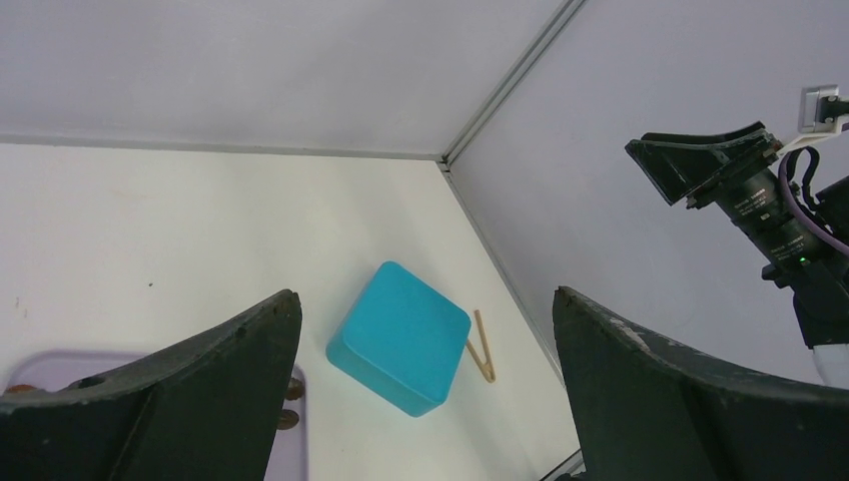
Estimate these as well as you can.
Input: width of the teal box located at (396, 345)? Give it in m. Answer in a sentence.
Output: The real width of the teal box located at (396, 345) is roughly 0.185 m.
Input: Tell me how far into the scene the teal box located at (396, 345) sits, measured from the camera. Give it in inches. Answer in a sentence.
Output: Relative to the camera, the teal box located at (396, 345) sits at a depth of 25.0 in.
